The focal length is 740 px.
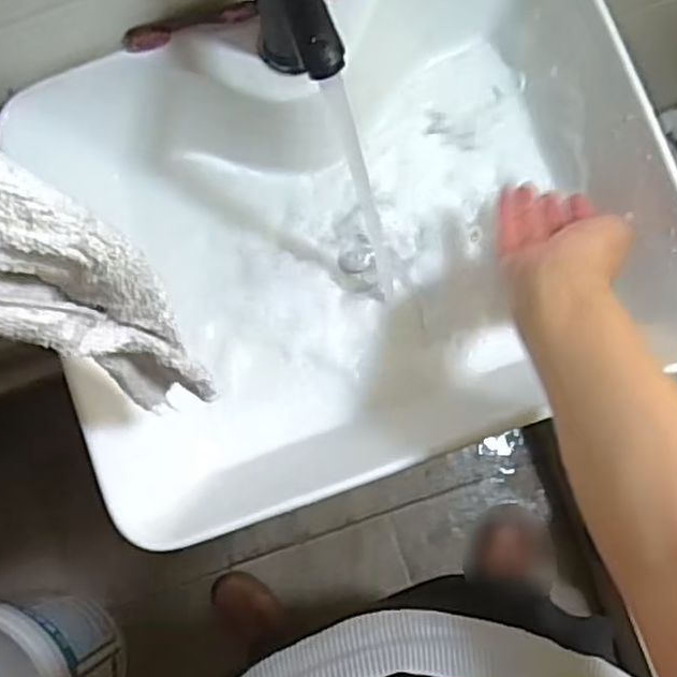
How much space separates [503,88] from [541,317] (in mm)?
295

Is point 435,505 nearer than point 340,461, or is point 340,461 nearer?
point 340,461

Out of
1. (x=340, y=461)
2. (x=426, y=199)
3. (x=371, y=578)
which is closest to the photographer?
(x=340, y=461)

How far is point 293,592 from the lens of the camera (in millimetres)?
1301

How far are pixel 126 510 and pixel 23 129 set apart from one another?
12.09 inches

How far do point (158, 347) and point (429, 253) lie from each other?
316mm

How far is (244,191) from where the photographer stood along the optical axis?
2.202 ft

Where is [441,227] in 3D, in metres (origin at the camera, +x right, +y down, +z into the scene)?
(0.090, -0.095, 0.654)

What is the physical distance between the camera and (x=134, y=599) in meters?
1.319

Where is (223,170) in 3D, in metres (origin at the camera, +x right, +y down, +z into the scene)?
(-0.104, -0.151, 0.676)

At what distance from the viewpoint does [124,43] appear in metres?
0.575

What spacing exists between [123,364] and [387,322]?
11.00 inches

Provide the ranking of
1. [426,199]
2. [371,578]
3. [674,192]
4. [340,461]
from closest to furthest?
[674,192], [340,461], [426,199], [371,578]

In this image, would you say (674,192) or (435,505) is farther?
(435,505)

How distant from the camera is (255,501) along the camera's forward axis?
57.3cm

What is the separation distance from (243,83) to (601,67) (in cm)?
27.1

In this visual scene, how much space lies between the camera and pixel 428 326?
641 millimetres

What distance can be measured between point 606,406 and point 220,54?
0.392m

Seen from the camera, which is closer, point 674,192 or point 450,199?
point 674,192

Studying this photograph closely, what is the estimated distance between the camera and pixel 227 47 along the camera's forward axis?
57.4cm

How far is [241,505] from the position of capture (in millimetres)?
568

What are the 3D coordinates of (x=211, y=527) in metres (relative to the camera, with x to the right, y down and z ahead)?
(-0.095, 0.142, 0.545)

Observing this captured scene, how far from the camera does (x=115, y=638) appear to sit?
126.8 centimetres
